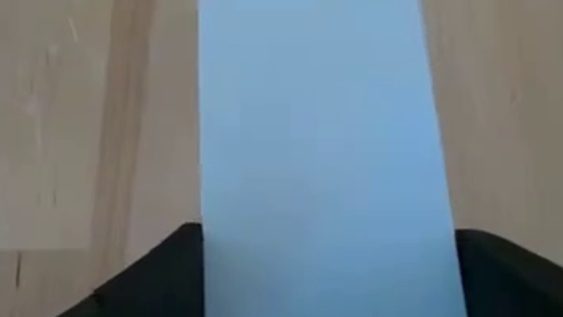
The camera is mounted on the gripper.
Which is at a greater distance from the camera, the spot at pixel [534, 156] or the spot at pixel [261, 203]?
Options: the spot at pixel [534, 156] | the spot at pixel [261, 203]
the spot at pixel [534, 156]
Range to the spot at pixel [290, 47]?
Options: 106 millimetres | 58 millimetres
106 millimetres
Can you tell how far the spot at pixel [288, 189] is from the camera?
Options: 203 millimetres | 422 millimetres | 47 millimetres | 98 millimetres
98 millimetres
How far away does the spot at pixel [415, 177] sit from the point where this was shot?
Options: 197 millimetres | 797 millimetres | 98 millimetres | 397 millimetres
98 millimetres
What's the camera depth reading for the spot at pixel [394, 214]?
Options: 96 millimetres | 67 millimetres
96 millimetres
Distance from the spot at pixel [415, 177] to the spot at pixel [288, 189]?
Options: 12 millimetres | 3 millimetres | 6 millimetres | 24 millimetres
24 millimetres
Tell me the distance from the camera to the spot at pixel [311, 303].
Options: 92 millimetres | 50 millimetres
92 millimetres
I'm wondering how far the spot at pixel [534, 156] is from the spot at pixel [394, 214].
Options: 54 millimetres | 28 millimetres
54 millimetres
